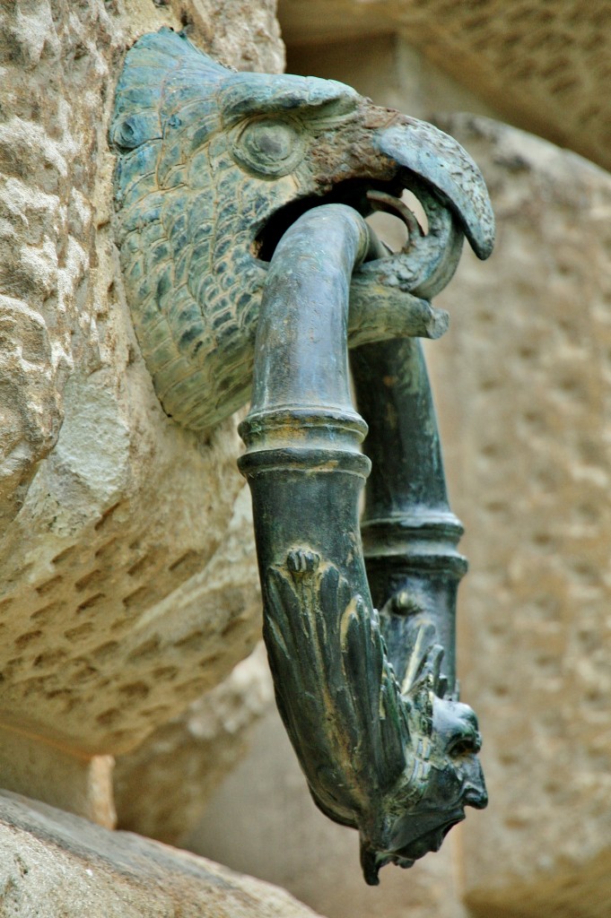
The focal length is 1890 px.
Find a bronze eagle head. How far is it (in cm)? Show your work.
Pixel: (248, 199)
Endpoints: (118, 238), (476, 168)
Size in pixels = √((476 - 118)² + (238 - 168)²) = 365 px
True size ≈ 16.6 cm
Distance = focal length × true size / size in pixels = 1890 × 16.6 / 365 = 86.0 cm
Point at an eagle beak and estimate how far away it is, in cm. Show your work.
Pixel: (441, 174)
Endpoints: (393, 118), (493, 245)
Size in pixels = √((493 - 393)² + (245 - 118)²) = 162 px
True size ≈ 7.2 cm
Distance = focal length × true size / size in pixels = 1890 × 7.2 / 162 = 84.0 cm
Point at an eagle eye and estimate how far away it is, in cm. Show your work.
Pixel: (269, 146)
Endpoints: (233, 148), (303, 144)
Size in pixels = √((303 - 233)² + (148 - 144)²) = 70 px
True size ≈ 3.2 cm
Distance = focal length × true size / size in pixels = 1890 × 3.2 / 70 = 86.4 cm
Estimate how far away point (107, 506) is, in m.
0.83
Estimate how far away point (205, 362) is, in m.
0.86
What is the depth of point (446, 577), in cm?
91.8
